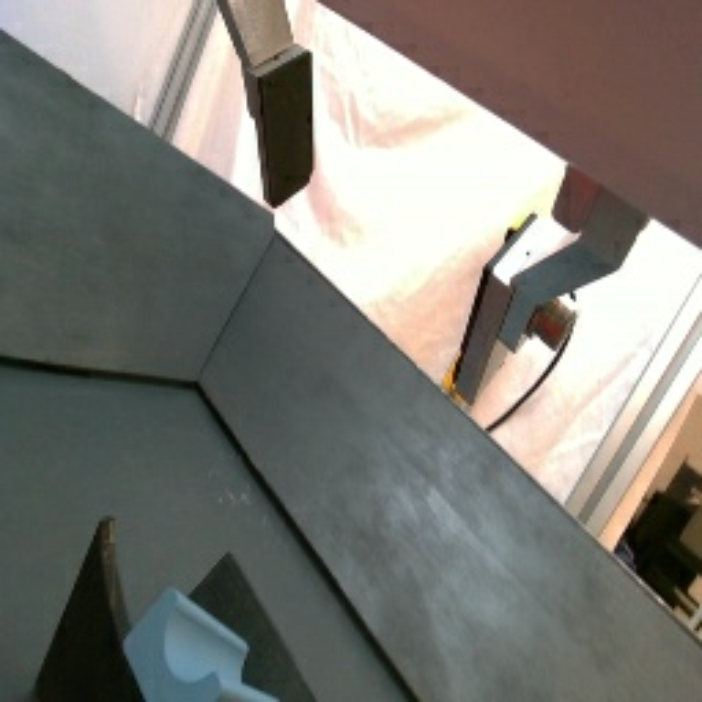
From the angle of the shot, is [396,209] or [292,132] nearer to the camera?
[292,132]

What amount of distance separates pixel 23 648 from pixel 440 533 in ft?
1.025

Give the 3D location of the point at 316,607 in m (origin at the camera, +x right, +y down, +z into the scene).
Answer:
(-0.022, 0.157, 0.354)

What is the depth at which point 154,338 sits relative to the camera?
444 millimetres

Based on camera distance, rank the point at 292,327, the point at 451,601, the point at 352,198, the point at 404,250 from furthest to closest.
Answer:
the point at 352,198 > the point at 404,250 > the point at 292,327 > the point at 451,601

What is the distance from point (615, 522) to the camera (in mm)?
450

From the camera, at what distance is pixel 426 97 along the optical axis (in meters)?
0.628

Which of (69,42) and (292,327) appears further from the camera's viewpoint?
(69,42)

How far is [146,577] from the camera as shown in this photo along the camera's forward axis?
10.89 inches

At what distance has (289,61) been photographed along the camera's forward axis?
0.131m

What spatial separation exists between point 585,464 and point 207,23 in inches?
36.06

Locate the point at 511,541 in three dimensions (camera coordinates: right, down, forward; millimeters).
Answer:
(157, 131, 397)

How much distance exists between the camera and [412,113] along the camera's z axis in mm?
636

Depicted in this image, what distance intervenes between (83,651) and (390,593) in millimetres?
250

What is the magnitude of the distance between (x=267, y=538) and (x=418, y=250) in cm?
36.8

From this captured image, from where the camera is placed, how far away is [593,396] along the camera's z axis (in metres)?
0.493

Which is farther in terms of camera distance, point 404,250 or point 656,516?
point 656,516

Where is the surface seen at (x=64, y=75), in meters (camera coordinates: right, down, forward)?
(-0.256, -0.192, 0.390)

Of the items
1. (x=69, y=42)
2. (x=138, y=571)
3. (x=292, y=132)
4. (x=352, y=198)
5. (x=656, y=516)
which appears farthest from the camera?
(x=656, y=516)

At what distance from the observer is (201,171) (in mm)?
520

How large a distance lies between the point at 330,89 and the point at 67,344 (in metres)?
0.528

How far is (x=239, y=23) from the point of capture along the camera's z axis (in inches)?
4.58

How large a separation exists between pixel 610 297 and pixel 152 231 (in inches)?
20.35
